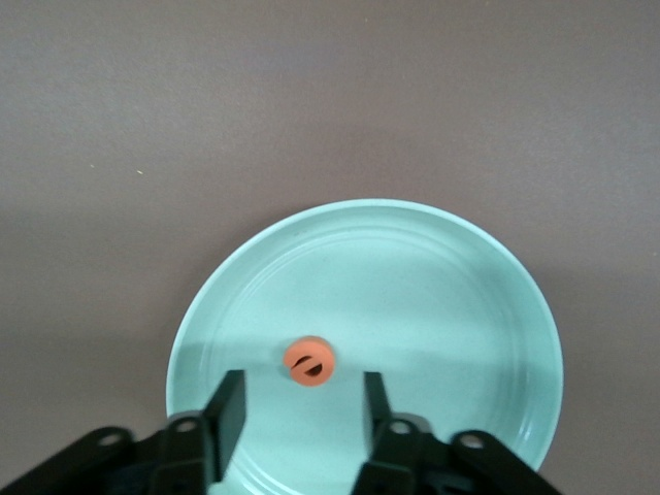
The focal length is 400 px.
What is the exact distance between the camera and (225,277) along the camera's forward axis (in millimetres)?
189

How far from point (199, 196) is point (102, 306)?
79 millimetres

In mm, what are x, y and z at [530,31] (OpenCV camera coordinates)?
(101, -111, 202)

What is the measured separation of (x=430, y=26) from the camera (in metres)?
0.199

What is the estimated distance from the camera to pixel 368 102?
0.203 meters

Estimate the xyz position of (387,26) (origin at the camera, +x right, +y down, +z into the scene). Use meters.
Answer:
(0.027, -0.111, 0.198)

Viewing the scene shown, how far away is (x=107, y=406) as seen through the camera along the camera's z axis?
21.8 cm

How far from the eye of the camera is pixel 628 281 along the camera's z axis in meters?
0.223

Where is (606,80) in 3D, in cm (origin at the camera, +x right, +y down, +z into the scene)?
(14.4, -8.8, 20.7)

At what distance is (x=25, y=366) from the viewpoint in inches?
8.36

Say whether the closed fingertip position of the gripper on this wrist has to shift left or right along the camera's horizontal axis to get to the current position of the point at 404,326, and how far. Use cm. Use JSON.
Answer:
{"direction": "right", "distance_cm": 4.9}

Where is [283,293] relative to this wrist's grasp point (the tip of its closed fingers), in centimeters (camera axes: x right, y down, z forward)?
(-1.5, -3.7, 4.4)

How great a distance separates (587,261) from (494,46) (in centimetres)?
12.6

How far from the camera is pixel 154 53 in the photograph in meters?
0.194

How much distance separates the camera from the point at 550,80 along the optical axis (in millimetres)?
206

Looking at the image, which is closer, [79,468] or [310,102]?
[79,468]

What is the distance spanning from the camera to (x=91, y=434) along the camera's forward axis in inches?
4.18

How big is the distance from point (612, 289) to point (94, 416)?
0.297 metres

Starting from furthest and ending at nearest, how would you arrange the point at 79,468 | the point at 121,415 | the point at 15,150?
the point at 121,415 > the point at 15,150 > the point at 79,468

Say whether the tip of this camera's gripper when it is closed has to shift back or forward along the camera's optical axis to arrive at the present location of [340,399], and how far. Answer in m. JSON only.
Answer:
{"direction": "forward", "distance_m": 0.055}

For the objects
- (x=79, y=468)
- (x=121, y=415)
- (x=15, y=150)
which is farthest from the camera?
(x=121, y=415)

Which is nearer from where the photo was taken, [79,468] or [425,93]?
[79,468]

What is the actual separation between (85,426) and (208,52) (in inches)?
8.31

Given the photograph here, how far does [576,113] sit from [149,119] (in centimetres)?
22.1

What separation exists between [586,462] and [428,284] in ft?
0.496

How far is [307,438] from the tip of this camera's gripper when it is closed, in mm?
73
